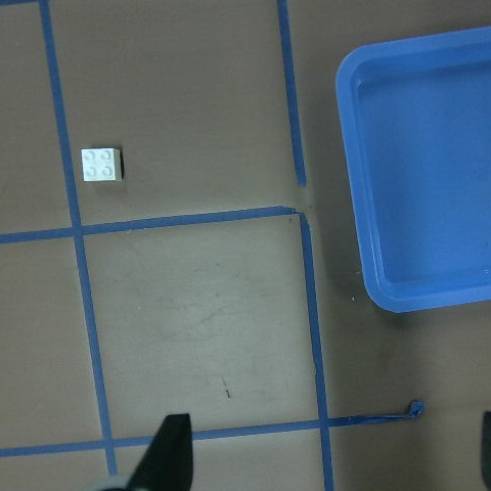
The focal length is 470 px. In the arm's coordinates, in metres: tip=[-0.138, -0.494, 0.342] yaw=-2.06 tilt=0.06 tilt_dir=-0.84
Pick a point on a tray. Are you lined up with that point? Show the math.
Tray: at (485, 133)
Spot straight below the gripper: (310, 281)
Gap right in the image ≈ 0.186 m
Gap up in the image ≈ 0.153 m
Image right, in the arm's axes = (cos(yaw), sin(yaw)) = (cos(-2.06), sin(-2.06)) = (-0.470, -0.883)
Image up, in the arm's axes = (-sin(yaw), cos(yaw)) = (0.883, -0.470)
Move = gap right × image right + gap up × image up = 0.186 × (-0.470, -0.883) + 0.153 × (0.883, -0.470) = (0.048, -0.236) m
Goal = tip + move = (-0.138, -0.494) + (0.048, -0.236) = (-0.090, -0.730) m
Length of the move = √(0.048² + (-0.236)²) = 0.241 m
Lined up (within 0.02 m)? 0.241 ≥ 0.02, so no
